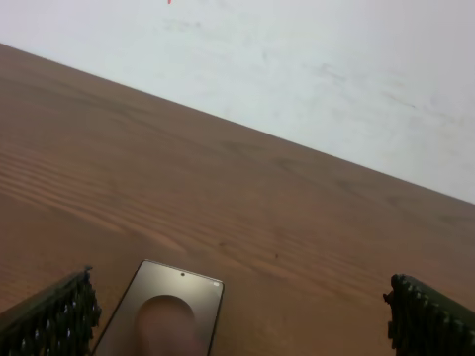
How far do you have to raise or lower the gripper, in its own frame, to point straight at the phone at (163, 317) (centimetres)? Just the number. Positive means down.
13.2
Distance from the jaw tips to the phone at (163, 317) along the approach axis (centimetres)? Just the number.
10.2
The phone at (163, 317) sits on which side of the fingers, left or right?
left
